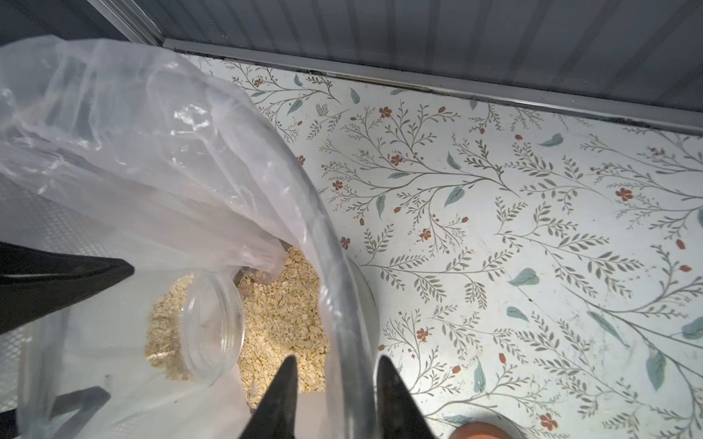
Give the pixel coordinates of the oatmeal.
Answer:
[283,315]

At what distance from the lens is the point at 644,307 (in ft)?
0.972

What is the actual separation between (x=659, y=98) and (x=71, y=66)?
0.539 m

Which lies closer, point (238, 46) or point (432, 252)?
point (432, 252)

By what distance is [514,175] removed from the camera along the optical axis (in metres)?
0.353

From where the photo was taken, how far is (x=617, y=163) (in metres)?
0.333

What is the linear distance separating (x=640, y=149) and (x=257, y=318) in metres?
0.484

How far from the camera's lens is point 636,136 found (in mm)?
336

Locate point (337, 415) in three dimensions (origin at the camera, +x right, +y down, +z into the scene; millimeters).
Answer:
(-4, 50, 75)

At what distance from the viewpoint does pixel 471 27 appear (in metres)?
0.333

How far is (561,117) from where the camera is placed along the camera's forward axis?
35.8 centimetres

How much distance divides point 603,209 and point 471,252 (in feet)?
0.497

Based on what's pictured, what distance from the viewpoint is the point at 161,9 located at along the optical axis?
495 millimetres

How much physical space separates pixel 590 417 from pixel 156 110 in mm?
426

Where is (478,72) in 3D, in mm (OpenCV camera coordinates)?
(180, -196, 392)

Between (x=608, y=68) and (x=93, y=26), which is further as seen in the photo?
(x=93, y=26)

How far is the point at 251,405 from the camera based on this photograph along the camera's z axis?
288 mm

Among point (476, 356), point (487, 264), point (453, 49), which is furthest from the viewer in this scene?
point (453, 49)
